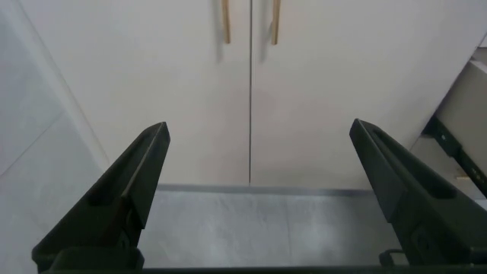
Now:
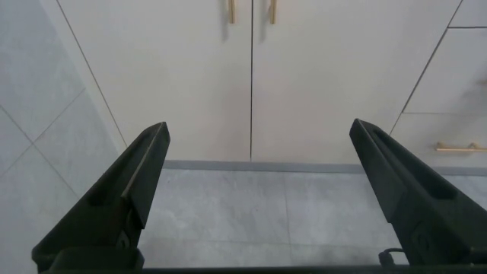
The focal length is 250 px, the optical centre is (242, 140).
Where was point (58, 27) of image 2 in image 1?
[29, 45]
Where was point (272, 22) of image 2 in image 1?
[274, 42]
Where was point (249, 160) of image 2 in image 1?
[248, 184]
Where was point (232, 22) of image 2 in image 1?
[228, 42]
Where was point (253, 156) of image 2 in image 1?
[251, 180]
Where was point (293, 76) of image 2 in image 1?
[297, 100]
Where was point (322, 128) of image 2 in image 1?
[328, 153]
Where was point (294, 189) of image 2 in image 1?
[297, 214]
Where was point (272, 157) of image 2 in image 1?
[272, 182]
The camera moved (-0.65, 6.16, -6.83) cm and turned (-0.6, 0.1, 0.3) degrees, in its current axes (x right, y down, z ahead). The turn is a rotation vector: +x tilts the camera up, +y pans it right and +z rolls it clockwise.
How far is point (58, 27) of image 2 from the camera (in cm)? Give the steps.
In image 1: (29, 45)
Lens distortion: small
Corrected for the turn = (29, 45) rotated by (0.6, -0.1, -0.3) degrees = (27, 43)
Parallax in x = 27 - 58 = -31 px
Pixels from centre = 27 - 242 = -215 px
Depth = (focal length · move right - pixels from centre · move ahead) / parallax = (250 · (-0.65) - (-215) · (-6.83)) / (-31) = (-162.5 - 1468.45) / (-31) = -1630.95 / (-31) = 52.6 cm
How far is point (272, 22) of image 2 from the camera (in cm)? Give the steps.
In image 1: (274, 42)
Lens distortion: small
Corrected for the turn = (274, 42) rotated by (0.6, -0.1, -0.3) degrees = (273, 39)
Parallax in y = 39 - 22 = 17 px
Pixels from centre = 39 - 140 = -101 px
Depth = (focal length · move down - pixels from centre · move ahead) / parallax = (250 · 6.16 - (-101) · (-6.83)) / 17 = (1540 - 689.83) / 17 = 850.17 / 17 = 50.0 cm
